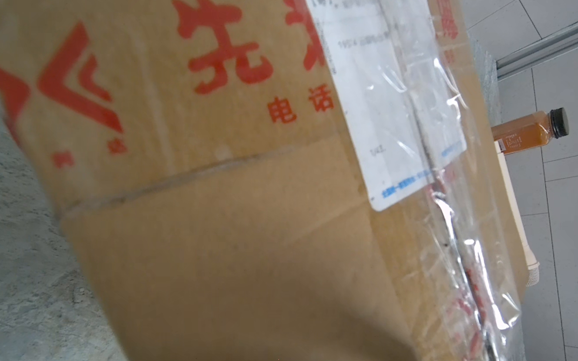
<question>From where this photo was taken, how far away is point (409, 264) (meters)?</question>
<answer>0.096 m</answer>
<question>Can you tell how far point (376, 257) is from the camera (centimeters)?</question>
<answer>8.8 cm</answer>
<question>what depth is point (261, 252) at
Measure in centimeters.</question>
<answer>7.2 cm</answer>
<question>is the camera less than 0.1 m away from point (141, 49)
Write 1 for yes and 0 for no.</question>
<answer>1</answer>
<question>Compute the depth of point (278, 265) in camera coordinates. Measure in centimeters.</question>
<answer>7.4 cm</answer>
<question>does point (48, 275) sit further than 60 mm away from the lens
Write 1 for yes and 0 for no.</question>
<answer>1</answer>
